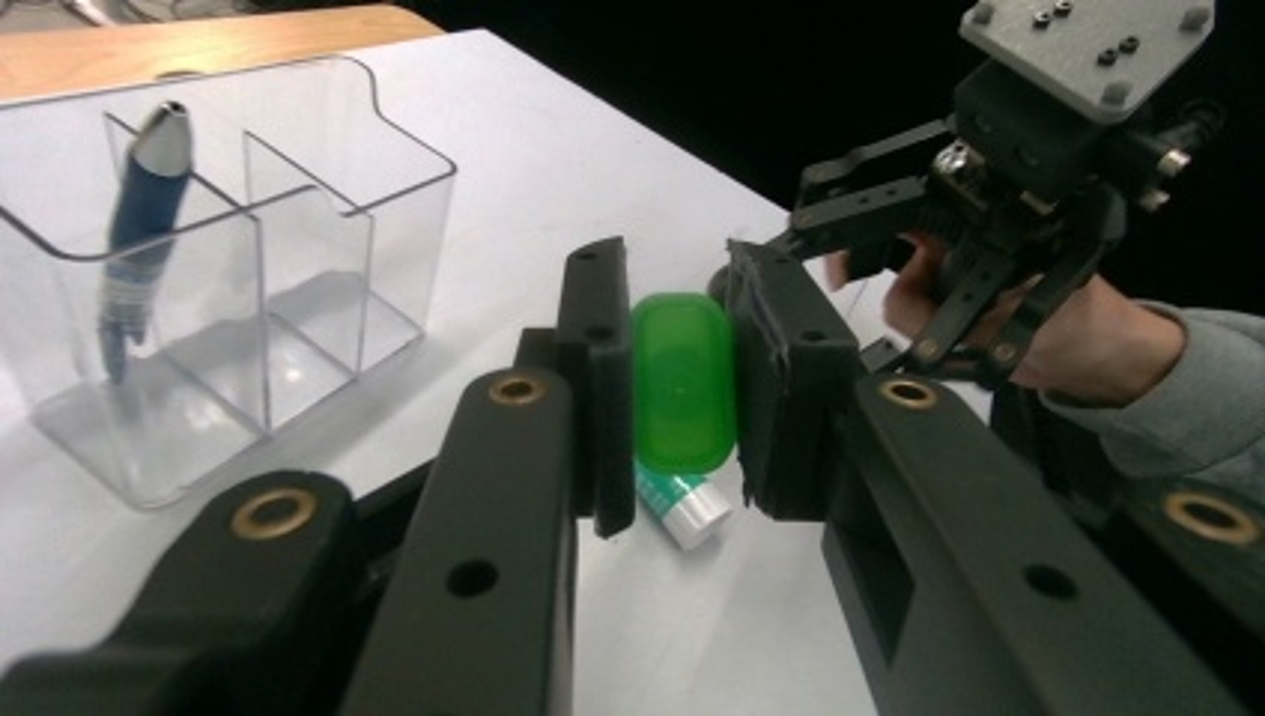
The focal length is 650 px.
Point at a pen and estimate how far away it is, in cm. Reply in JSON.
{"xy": [159, 153], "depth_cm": 16.2}
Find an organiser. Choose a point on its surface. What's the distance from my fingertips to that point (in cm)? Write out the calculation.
Where the fingertips would meet: at (661, 330), depth ≈ 10.8 cm
Organiser: at (290, 299), depth ≈ 19.8 cm
Forward = object depth - fingertip depth = 19.8 - 10.8 = 9.0 cm
Right of the fingertips ≈ -10.9 cm
Down from the fingertips ≈ -1.3 cm
Distance = √(forward² + right² + down²) = √(9.0² + (-10.9)² + (-1.3)²) = 14.2 cm
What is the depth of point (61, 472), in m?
0.201
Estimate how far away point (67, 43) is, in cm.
38.7
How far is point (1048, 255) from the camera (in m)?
0.222
